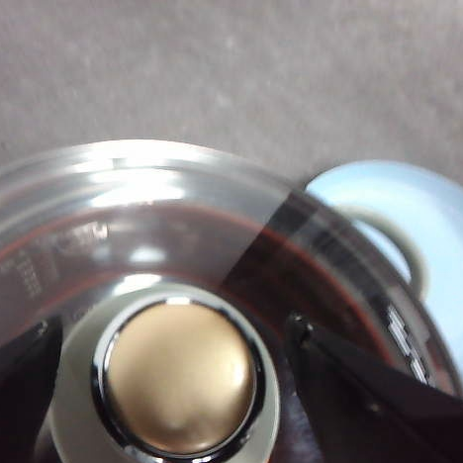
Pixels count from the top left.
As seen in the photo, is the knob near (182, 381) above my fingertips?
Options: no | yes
no
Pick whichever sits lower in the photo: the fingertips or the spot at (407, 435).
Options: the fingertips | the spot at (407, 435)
the spot at (407, 435)
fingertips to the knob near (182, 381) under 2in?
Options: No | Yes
Yes
